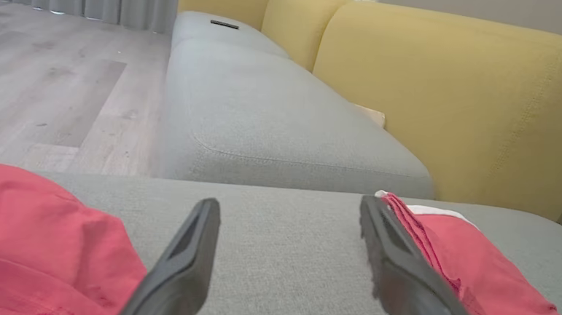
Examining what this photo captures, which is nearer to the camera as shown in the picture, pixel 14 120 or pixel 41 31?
pixel 14 120

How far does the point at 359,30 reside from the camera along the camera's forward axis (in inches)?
52.03

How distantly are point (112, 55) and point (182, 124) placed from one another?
1.86m

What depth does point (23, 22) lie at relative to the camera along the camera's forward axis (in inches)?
97.31

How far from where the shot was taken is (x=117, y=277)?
0.23 metres

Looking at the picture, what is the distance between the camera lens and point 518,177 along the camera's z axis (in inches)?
28.62

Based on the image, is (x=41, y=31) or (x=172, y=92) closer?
(x=172, y=92)

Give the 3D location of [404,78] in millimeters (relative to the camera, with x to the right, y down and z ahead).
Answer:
(353, -226, 1023)

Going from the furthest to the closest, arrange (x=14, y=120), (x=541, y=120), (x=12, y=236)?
(x=14, y=120), (x=541, y=120), (x=12, y=236)

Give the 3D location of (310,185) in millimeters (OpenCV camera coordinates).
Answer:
(54, 52, 663)

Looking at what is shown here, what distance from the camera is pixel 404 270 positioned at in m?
0.08

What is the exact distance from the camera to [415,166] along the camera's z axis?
0.79m

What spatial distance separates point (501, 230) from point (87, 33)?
2979 millimetres

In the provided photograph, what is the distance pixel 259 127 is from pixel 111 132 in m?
0.83

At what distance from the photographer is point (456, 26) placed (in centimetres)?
91.8

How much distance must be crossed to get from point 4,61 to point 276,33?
1445mm

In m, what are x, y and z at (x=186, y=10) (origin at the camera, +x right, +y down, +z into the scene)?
(-0.697, -1.084, 2.685)

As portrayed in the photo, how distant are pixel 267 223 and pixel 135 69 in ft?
6.56

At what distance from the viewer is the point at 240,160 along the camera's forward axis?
2.038ft

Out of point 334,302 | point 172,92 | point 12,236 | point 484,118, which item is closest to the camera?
point 12,236

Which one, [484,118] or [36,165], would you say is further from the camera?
[36,165]

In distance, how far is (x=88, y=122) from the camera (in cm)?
132.1

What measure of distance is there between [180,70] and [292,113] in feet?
1.46
